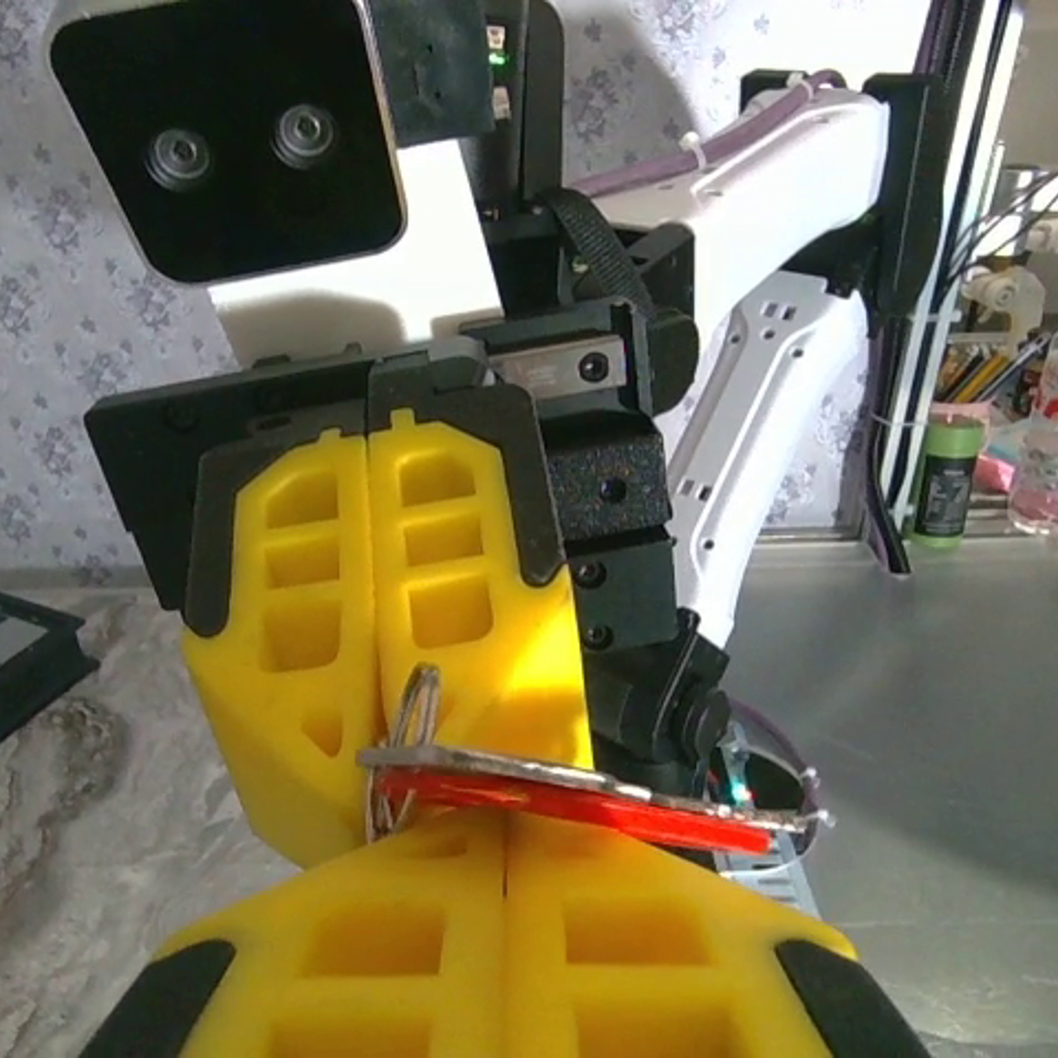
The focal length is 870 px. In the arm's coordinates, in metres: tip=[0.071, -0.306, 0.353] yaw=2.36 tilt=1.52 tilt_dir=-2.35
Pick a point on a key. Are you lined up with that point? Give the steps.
Key: pixel (543, 770)
Where the gripper would land, going straight down: below the picture
Error right in the picture ≈ 0.004 m
Error up in the picture ≈ -0.004 m
Picture right, in the arm's axes = (cos(yaw), sin(yaw)) = (cos(2.36), sin(2.36)) = (-0.710, 0.704)
Picture up, in the arm's axes = (-sin(yaw), cos(yaw)) = (-0.704, -0.710)
Move = error right × picture right + error up × picture up = 0.004 × (-0.710, 0.704) + (-0.004) × (-0.704, -0.710) = (0.000, 0.006) m
Target = tip + move = (0.071, -0.306) + (0.000, 0.006) = (0.071, -0.300) m
Length of the move = √(0.000² + 0.006²) = 0.006 m
Lined up (within 0.02 m)? 0.006 < 0.02, so yes
